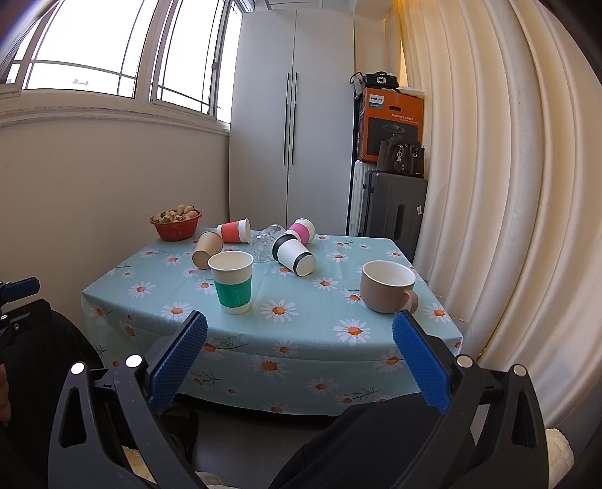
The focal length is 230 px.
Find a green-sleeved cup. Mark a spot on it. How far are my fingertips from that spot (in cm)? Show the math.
Where the fingertips would meet: at (299, 313), depth ≈ 12.9 cm
Green-sleeved cup: at (230, 267), depth ≈ 36.1 cm
Ahead = object depth - fingertip depth = 36.1 - 12.9 = 23.2 cm
Right of the fingertips ≈ -10.9 cm
Down from the fingertips ≈ -0.9 cm
Distance = sqrt(ahead^2 + right^2 + down^2) = sqrt(23.2^2 + (-10.9)^2 + (-0.9)^2) = 25.6 cm
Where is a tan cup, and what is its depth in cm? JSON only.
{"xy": [387, 298], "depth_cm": 35.8}
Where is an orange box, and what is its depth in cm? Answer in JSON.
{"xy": [387, 113], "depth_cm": 128.3}
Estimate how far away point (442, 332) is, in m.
0.325
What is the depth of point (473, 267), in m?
0.837
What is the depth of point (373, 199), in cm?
133.3
